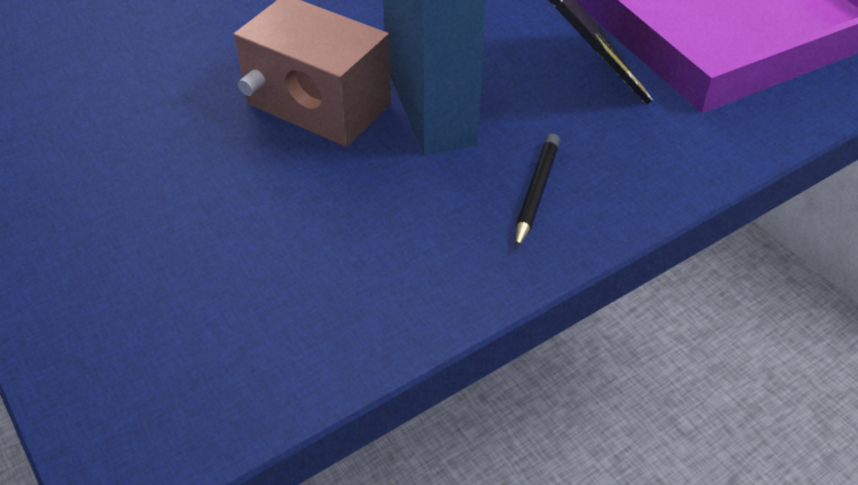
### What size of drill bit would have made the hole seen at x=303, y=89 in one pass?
2.4 cm

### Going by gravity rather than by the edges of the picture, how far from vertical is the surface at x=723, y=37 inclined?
90 deg

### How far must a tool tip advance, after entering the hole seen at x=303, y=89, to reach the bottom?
0.9 cm

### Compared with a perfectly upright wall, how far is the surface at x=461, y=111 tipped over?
0 deg

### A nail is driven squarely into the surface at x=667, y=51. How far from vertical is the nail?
90 deg

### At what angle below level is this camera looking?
48 deg

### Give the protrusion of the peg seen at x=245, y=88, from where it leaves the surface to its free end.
1.1 cm

